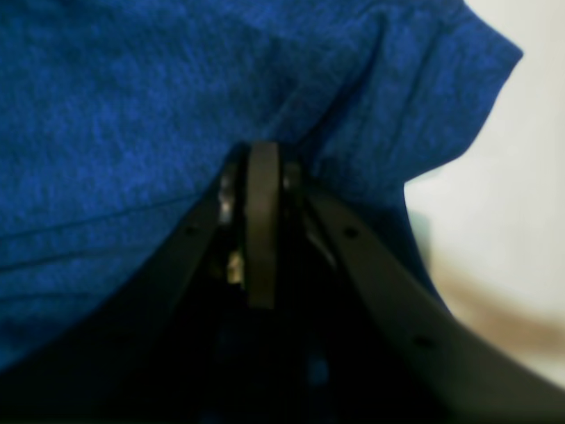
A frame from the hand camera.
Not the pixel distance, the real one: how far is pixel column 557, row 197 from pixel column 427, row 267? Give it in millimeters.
44
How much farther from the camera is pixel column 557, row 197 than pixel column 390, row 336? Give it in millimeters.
56
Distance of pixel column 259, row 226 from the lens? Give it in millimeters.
93
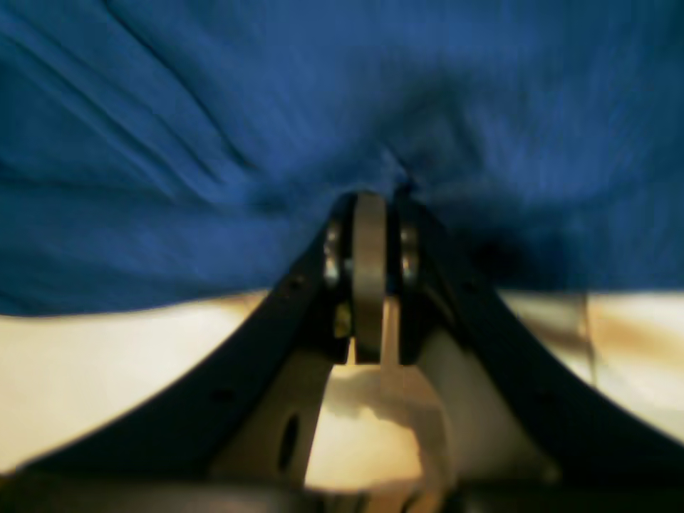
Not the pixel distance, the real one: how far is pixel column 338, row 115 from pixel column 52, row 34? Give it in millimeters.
130
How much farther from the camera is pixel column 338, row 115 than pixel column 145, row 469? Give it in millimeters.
89
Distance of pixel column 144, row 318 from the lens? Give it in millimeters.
211
